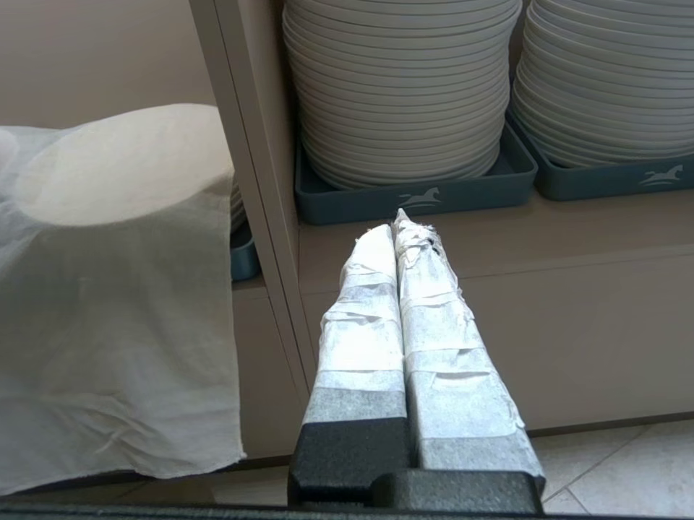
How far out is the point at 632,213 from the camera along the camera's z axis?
0.482m

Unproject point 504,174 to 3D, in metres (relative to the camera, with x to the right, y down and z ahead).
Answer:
(0.164, -0.089, 0.477)

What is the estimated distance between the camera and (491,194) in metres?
0.491

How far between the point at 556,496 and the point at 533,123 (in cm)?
51.6

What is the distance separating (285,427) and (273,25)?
486 millimetres

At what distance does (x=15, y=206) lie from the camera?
44.6 centimetres

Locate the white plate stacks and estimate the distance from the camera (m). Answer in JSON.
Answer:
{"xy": [398, 87], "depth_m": 0.424}

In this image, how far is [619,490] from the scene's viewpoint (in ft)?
2.136

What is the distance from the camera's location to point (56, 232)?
1.372 ft

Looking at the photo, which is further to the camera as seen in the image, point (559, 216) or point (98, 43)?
point (98, 43)

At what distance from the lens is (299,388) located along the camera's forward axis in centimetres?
56.0

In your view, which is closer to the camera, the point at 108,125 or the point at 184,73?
the point at 108,125

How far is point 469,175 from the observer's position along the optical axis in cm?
50.2

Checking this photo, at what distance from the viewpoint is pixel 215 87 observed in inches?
12.47

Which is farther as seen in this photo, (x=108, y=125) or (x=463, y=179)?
(x=108, y=125)

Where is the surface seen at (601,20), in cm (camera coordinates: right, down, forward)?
(23.9, -22.5, 42.7)

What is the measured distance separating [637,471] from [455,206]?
51.1cm

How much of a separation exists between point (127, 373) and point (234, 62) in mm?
331
